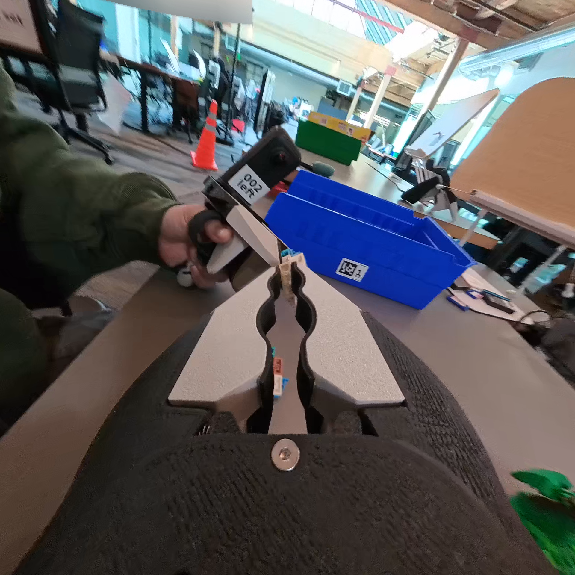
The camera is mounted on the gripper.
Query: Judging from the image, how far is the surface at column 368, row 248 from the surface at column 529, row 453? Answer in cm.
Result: 26.7 centimetres
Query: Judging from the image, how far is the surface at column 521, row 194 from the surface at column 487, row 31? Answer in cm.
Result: 674.1 centimetres
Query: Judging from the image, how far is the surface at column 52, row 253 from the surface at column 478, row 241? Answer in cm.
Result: 90.8 centimetres
